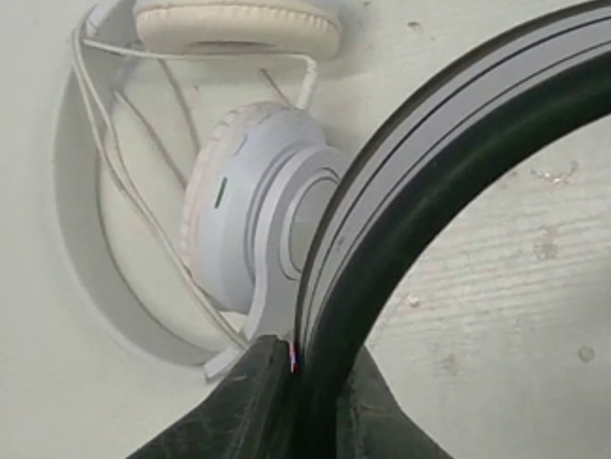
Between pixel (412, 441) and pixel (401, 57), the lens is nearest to pixel (412, 441).
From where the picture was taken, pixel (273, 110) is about 0.341 meters away.
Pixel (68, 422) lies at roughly 0.427 meters from the camera.
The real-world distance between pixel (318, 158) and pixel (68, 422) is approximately 0.206 meters.
